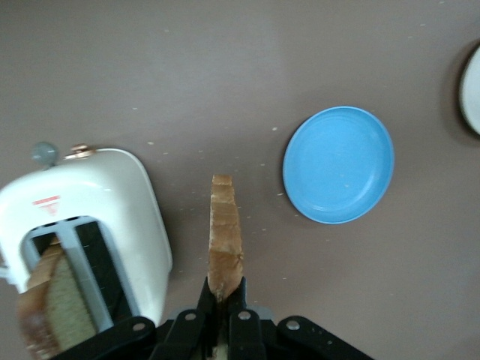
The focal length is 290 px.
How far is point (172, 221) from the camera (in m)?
0.476
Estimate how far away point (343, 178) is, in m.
0.510
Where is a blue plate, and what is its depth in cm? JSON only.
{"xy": [339, 155], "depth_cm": 49.9}
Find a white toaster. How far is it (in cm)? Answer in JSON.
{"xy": [92, 202], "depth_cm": 29.1}
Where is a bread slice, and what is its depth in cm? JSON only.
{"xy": [226, 253], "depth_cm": 13.7}
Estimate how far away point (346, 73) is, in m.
0.478
